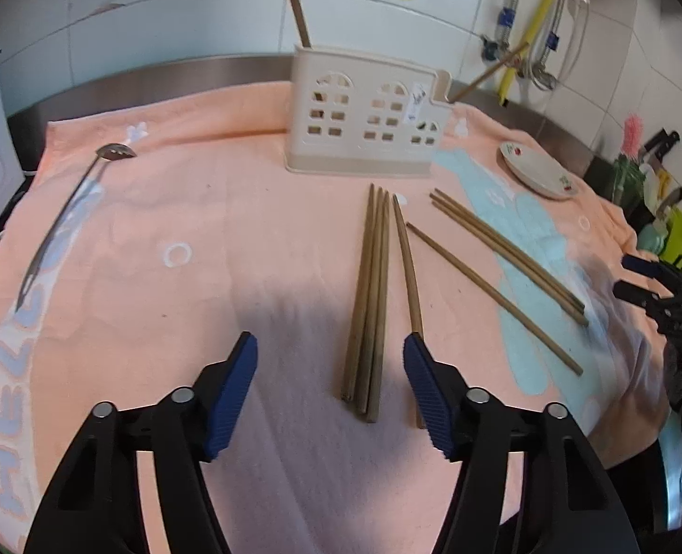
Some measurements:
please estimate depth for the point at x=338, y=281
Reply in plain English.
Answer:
Somewhere near 223 mm.
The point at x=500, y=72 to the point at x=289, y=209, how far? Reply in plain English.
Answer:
About 539 mm.
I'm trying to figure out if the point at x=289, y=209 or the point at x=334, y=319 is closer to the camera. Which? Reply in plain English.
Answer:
The point at x=334, y=319, by the look of it.
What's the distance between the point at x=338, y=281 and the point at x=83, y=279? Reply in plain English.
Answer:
Roughly 215 mm.
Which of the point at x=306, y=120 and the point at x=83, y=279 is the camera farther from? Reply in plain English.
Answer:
That's the point at x=306, y=120.
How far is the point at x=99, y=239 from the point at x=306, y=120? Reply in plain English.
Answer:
Straight line: 235 mm.
